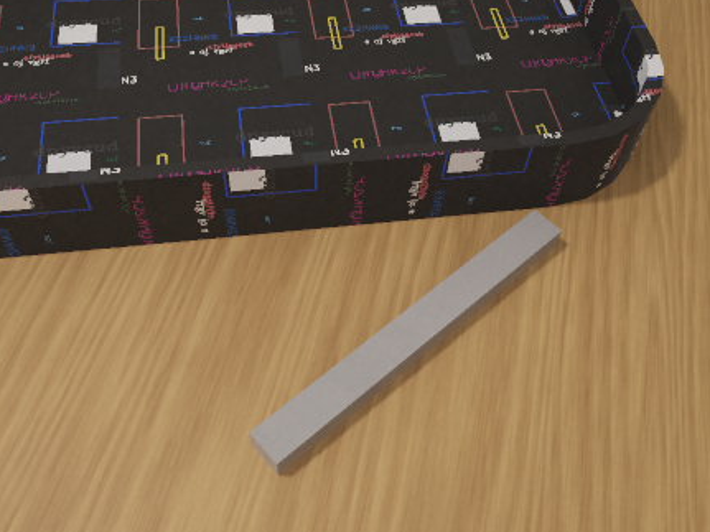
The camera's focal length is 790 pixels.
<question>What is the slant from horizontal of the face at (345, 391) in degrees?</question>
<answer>0°.</answer>
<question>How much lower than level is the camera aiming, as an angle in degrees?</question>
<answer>55°.</answer>
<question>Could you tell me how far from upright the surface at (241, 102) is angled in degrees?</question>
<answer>90°.</answer>
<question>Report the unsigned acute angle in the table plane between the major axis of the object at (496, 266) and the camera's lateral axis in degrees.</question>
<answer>42°.</answer>
